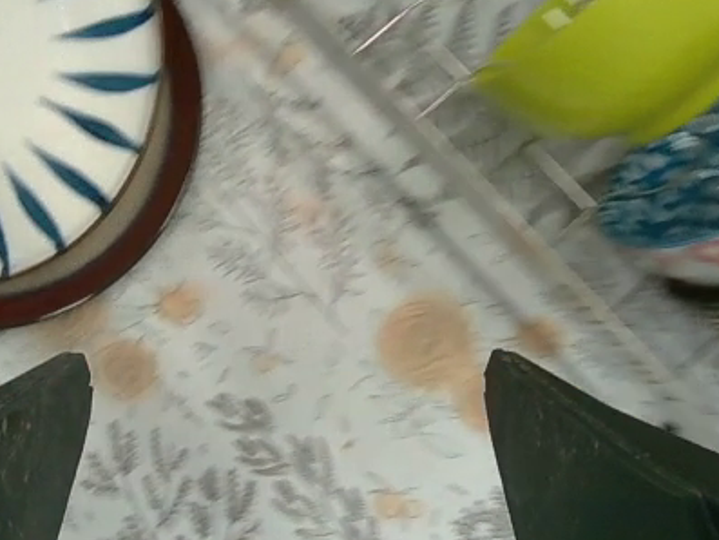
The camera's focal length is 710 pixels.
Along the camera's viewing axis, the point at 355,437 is 33.5 cm out.
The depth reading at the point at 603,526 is 9.6 cm.
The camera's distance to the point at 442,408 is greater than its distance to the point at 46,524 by 22.4 cm.
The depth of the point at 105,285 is 31.7 cm.
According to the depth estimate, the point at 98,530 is 31.6 cm from the camera.
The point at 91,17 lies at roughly 28.9 cm from the camera.
